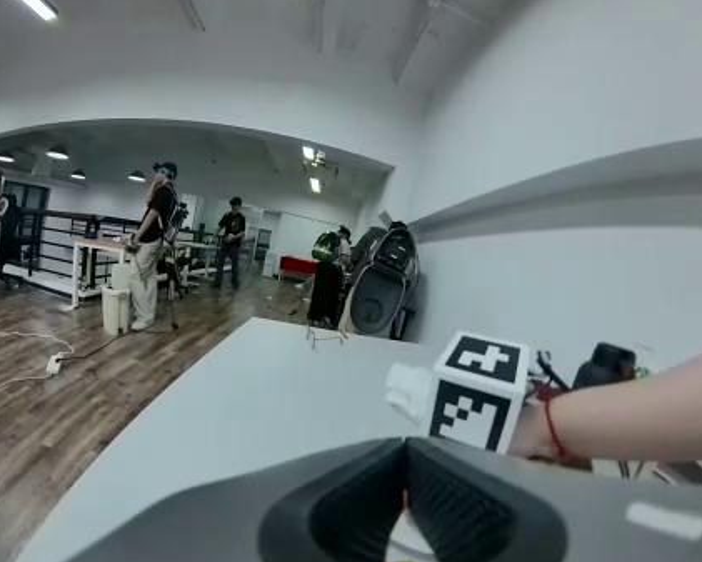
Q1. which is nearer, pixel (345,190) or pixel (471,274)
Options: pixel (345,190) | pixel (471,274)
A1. pixel (471,274)

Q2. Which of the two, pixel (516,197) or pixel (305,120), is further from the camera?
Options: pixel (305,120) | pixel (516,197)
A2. pixel (305,120)

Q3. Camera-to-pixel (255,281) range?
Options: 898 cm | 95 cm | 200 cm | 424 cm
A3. 424 cm

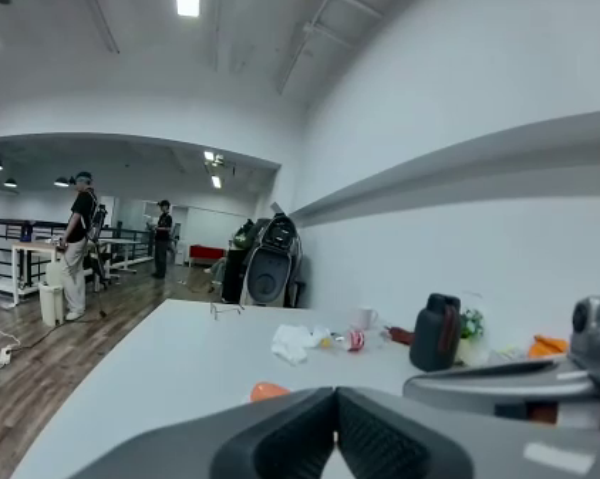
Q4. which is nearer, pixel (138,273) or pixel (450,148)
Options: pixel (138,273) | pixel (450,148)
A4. pixel (450,148)

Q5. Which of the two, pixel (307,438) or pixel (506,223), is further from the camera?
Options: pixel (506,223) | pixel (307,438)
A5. pixel (506,223)

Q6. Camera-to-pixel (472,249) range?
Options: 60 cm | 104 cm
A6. 60 cm

